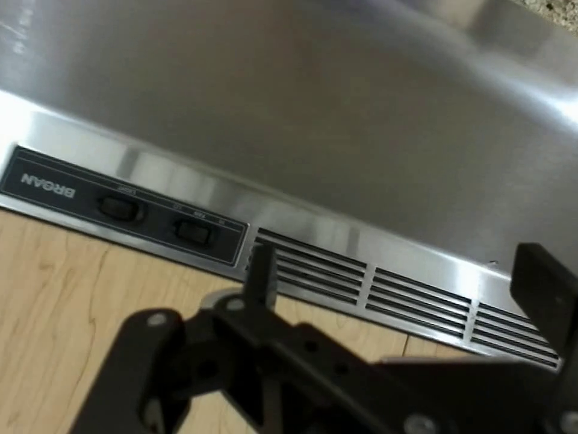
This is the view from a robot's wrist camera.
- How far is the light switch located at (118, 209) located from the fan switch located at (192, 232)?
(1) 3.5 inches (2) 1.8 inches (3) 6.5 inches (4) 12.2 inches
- (2)
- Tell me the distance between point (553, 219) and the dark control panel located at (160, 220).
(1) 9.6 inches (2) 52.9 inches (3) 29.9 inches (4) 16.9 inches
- (1)
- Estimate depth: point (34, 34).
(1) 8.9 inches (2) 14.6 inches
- (1)
